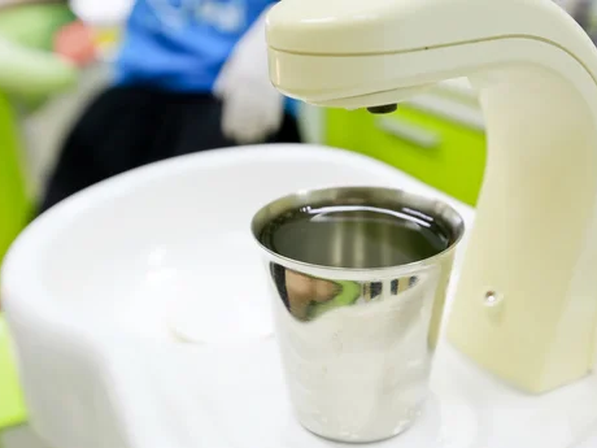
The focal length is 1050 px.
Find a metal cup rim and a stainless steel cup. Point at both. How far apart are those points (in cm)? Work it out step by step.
Metal cup rim: pixel (365, 199), depth ≈ 37.5 cm
Stainless steel cup: pixel (358, 304), depth ≈ 33.0 cm
Offset across the image ≈ 3.6 cm
Depth offset = 37.5 - 33.0 = 4.5 cm
Total distance = √(offset across the image² + depth offset²) = √(3.6² + 4.5²) = 5.8 cm
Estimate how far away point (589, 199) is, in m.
0.353
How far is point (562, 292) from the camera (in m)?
0.366
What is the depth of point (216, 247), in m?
0.489
